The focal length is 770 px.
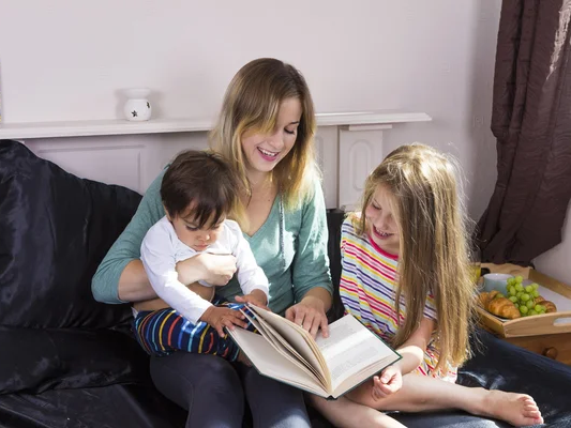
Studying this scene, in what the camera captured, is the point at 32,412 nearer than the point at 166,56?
Yes

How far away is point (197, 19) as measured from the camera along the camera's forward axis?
2152 millimetres

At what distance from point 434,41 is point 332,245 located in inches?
30.4

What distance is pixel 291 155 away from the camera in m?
1.89

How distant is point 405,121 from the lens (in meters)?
2.33

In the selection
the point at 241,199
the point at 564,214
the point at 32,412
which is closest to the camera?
the point at 32,412

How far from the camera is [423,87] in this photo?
246 cm

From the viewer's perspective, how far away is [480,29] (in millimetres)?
2481

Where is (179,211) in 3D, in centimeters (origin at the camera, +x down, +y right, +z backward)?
(-1, -22, -158)

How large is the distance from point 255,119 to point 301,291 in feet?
1.48

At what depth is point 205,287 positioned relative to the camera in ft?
5.62

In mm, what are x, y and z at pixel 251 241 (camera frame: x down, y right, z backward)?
(65, -82, -1840)

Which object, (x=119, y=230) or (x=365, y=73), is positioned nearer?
(x=119, y=230)

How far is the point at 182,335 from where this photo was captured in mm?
1583

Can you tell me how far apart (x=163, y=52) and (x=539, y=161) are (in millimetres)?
1142

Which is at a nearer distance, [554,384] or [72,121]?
[554,384]

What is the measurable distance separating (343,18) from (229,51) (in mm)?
376

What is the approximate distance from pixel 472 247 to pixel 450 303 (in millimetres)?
826

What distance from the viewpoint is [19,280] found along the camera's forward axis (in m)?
1.80

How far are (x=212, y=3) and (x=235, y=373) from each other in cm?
111

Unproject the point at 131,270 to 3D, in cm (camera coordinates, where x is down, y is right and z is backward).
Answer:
(12, -34, -167)

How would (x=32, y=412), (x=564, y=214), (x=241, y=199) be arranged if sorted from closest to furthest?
(x=32, y=412) < (x=241, y=199) < (x=564, y=214)

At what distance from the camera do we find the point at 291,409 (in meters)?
1.42
